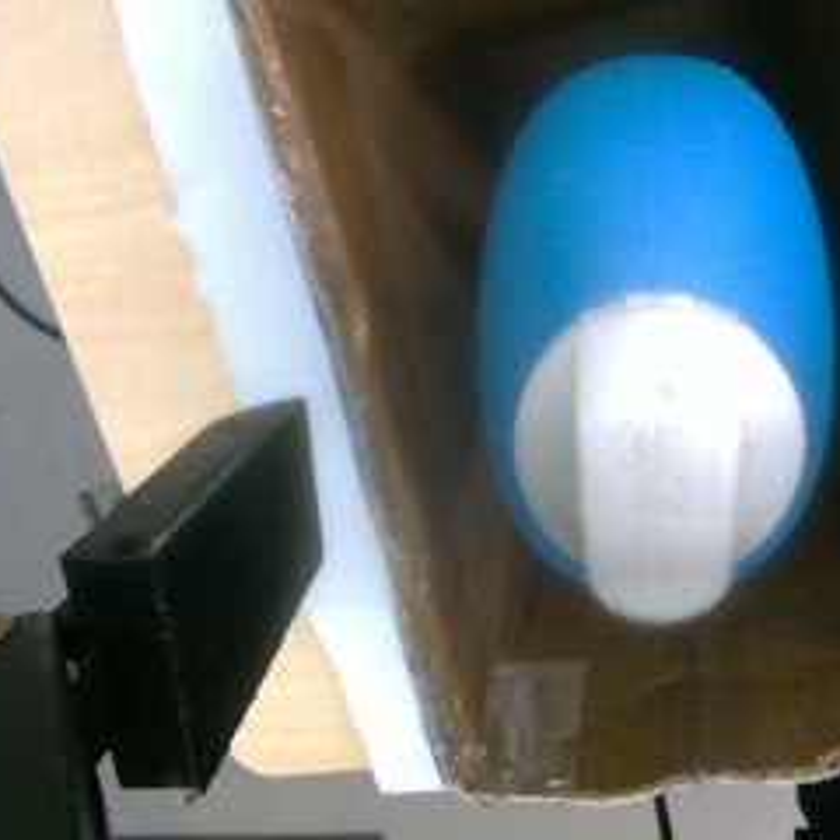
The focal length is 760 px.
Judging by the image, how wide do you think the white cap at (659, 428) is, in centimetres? 3.1 cm
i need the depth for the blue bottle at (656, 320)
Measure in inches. 3.2 in
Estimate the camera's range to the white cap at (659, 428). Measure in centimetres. 7.8 cm
